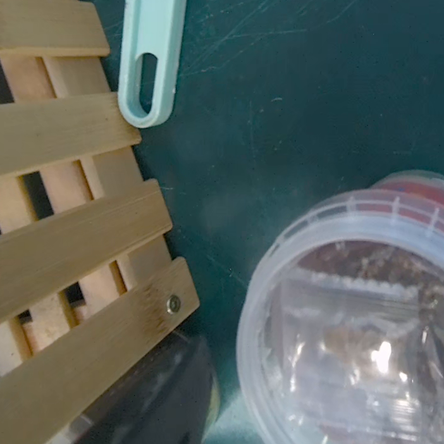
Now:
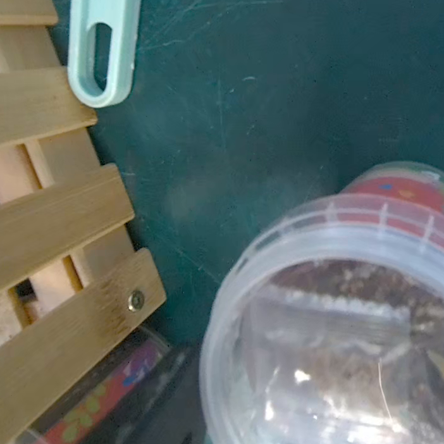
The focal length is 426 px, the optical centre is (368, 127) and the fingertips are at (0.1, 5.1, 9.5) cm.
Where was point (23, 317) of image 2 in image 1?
[71, 320]
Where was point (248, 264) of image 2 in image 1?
[279, 248]
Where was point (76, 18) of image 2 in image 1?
[126, 49]
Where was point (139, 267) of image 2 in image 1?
[176, 274]
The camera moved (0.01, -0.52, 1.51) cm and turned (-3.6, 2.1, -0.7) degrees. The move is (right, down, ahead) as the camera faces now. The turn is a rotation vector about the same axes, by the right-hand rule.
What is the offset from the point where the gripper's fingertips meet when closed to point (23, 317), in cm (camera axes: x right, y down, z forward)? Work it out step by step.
Same point in image 1: (71, 320)
Lens distortion: small
Corrected for the turn = (71, 320) rotated by (3.6, -2.1, 0.7) degrees = (53, 290)
Shift in x = 53 − 23 = 30 px
Pixels from centre = 53 − 368 = -315 px
Depth = (focal length × move right − pixels from centre × move ahead) / shift = (426 × 0.01 − (-315) × 1.51) / 30 = (4.26 − (-475.65)) / 30 = 479.91 / 30 = 16.0 cm
Right of the camera ≈ -13.1 cm
Down from the camera ≈ 6.7 cm
From the fingertips = (right, down, depth) − fingertips = (-13.1, 6.7, 16.0) − (0.1, 5.1, 9.5) = (-13.2, 1.6, 6.5) cm
If I closed now, would that point be between the fingertips? no
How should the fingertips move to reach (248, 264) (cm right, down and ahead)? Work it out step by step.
Same point in image 1: (279, 248)
Lens distortion: small
Corrected for the turn = (279, 248) rotated by (3.6, -2.1, 0.7) degrees = (263, 219)
Shift in y = 219 − 264 = -45 px
Pixels from centre = 219 − 127 = 92 px
Depth = (focal length × move down − pixels from centre × move ahead) / shift = (426 × (-0.52) − 92 × 1.51) / (-45) = (-221.52 − 138.92) / (-45) = -360.44 / (-45) = 8.0 cm
Right of the camera ≈ -2.3 cm
Down from the camera ≈ 2.4 cm
From the fingertips = (right, down, depth) − fingertips = (-2.3, 2.4, 8.0) − (0.1, 5.1, 9.5) = (-2.4, -2.7, -1.5) cm
If I closed now, would that point be between the fingertips? no
